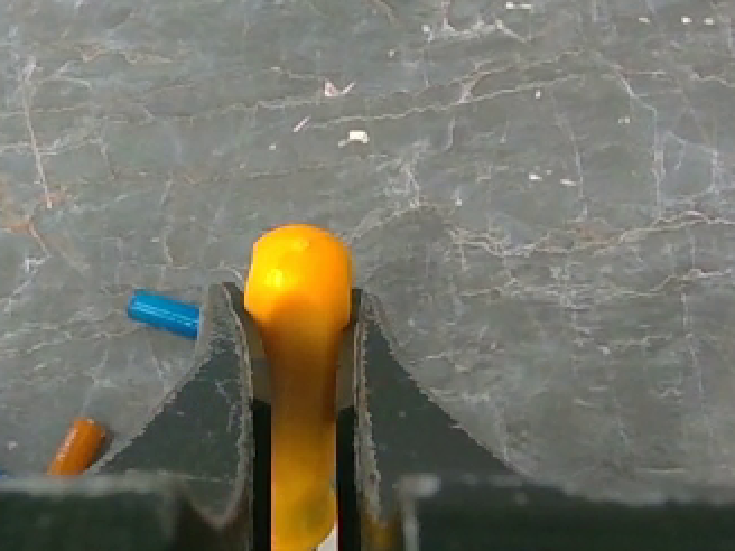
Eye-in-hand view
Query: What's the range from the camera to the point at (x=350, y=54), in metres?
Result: Somewhere near 0.325 m.
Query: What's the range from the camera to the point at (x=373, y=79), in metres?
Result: Somewhere near 0.317 m.
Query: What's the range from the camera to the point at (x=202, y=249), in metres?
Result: Somewhere near 0.302 m.
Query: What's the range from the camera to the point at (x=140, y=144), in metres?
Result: Somewhere near 0.332 m.
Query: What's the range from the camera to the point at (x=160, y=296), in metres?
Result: Somewhere near 0.288 m.
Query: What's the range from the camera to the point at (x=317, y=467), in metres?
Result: Somewhere near 0.148 m.
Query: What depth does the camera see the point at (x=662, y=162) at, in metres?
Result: Maybe 0.273 m.
